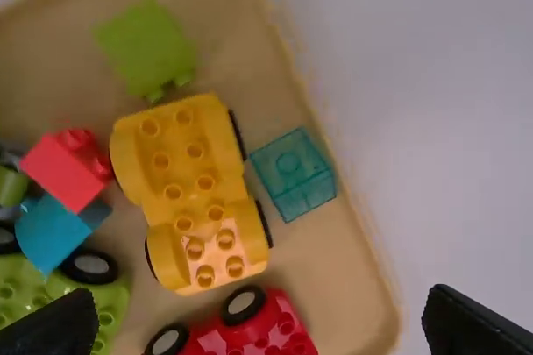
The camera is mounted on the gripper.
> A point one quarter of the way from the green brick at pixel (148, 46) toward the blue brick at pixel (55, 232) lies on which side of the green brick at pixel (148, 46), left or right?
left
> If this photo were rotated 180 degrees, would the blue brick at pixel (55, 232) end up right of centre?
yes
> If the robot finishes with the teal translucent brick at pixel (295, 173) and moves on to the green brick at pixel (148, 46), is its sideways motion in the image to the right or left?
left
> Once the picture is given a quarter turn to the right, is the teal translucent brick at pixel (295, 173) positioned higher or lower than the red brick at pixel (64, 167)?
lower
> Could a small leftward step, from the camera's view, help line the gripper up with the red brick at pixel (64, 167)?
yes
